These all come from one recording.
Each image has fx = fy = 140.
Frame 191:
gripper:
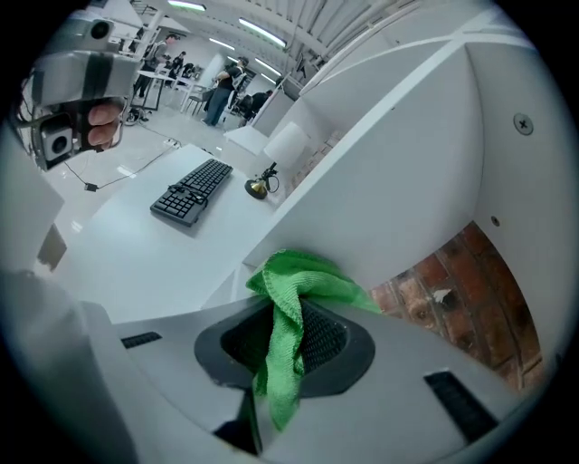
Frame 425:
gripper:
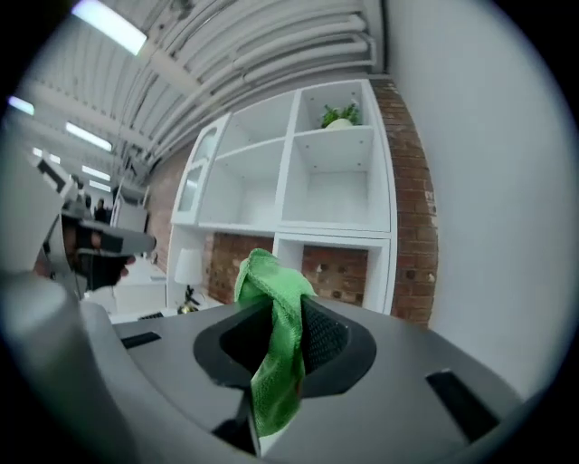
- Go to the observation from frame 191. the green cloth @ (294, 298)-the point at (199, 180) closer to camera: the green cloth @ (294, 298)
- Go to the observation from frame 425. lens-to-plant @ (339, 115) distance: 40.0 cm
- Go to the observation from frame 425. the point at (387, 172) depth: 28.7 cm
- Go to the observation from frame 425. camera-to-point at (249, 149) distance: 49.0 cm
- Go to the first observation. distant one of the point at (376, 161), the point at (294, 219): the point at (294, 219)
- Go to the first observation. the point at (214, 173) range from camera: 51.5 cm
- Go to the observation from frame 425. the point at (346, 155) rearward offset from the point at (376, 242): 18.7 cm
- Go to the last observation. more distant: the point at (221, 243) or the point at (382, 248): the point at (221, 243)
